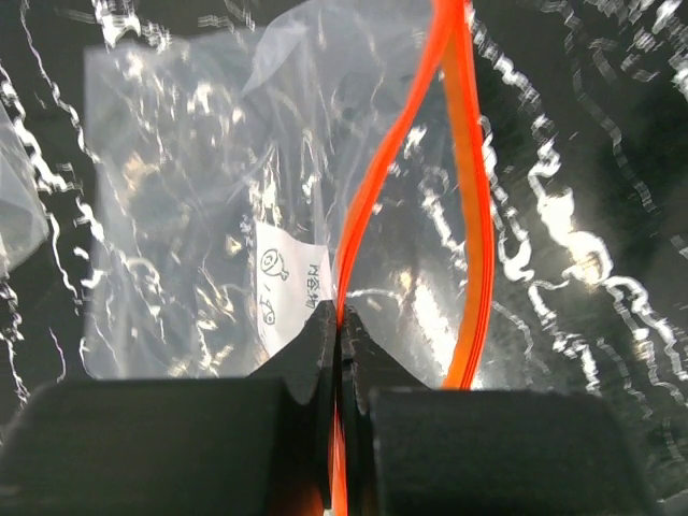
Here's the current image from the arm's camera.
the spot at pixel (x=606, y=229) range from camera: 0.277 m.
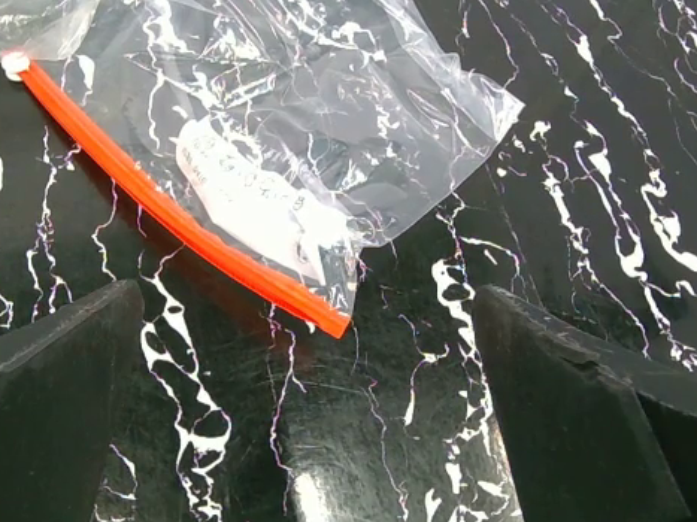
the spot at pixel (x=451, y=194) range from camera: 0.371 m.
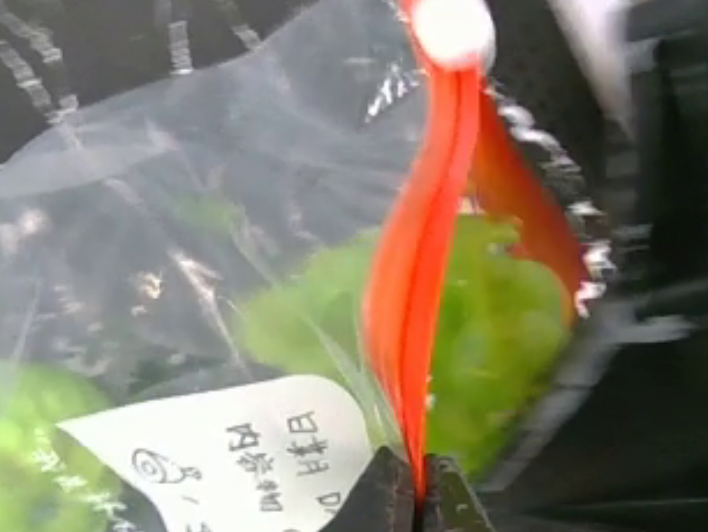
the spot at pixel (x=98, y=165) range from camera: 0.349 m.
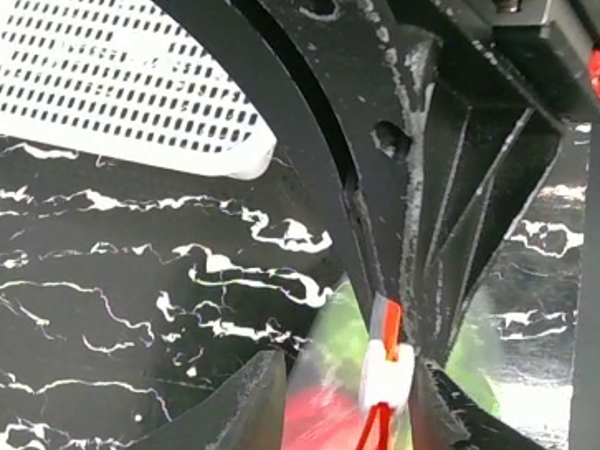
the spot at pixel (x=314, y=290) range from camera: 0.454 m.
